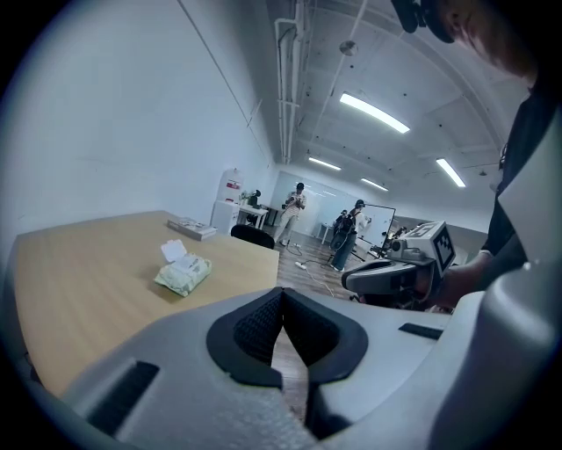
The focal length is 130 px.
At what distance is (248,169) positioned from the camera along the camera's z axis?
2.709 meters

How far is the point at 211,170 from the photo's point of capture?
4.741ft

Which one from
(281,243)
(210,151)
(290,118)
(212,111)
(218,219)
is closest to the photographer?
(212,111)

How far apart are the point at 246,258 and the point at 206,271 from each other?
26.5cm

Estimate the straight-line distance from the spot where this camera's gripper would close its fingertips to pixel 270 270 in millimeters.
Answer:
556

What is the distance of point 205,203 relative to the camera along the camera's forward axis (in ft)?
5.141

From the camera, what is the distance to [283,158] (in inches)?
190.58

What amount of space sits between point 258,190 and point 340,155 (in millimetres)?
3473

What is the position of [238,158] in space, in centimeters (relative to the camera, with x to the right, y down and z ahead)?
(-71.4, -108.6, 207.1)

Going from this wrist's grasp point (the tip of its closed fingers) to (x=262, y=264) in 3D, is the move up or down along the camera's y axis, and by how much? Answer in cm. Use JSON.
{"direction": "down", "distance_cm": 16.2}

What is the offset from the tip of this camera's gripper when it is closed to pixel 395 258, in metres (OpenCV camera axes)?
(0.199, 0.012, 0.081)

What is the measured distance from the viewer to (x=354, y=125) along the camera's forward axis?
3.018 meters

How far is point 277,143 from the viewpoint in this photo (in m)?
4.616

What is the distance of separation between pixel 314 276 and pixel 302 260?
0.618m

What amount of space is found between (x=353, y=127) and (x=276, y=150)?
2921mm

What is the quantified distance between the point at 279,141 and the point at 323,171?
7.120 ft

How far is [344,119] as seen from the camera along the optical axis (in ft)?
9.719

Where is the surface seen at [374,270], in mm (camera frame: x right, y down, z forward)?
(135, 69, 162)

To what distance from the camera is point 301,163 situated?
16.451ft

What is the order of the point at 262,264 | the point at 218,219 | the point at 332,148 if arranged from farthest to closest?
1. the point at 332,148
2. the point at 218,219
3. the point at 262,264

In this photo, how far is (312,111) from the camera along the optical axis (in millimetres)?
3099

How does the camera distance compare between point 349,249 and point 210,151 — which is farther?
point 349,249

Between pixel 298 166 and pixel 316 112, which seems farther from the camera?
pixel 298 166

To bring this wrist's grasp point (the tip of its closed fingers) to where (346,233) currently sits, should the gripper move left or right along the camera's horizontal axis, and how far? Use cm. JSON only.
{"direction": "right", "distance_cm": 148.8}

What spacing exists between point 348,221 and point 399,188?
13.593ft

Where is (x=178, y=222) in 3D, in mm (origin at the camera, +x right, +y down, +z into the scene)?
(-625, 1, 700)
